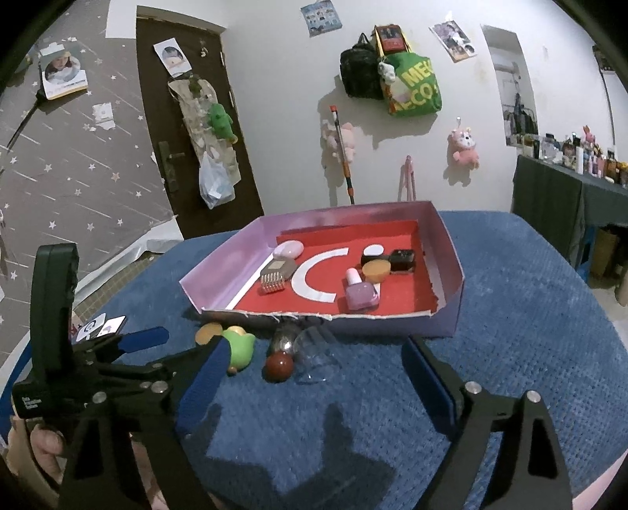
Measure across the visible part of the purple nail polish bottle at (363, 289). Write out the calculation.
True size ≈ 3.4 cm
Edges: (345, 289), (375, 289)
Size in the image = 375 - 345 = 30 px
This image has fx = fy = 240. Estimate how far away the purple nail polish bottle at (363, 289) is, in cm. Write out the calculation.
Depth = focal length · true size / size in the image = 240 · 3.4 / 30 = 27.2 cm
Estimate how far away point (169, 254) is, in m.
0.640
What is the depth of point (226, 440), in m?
0.158
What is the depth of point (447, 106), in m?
1.009
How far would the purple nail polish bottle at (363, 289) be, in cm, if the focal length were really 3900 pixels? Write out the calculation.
Depth = focal length · true size / size in the image = 3900 · 3.4 / 30 = 442.0 cm
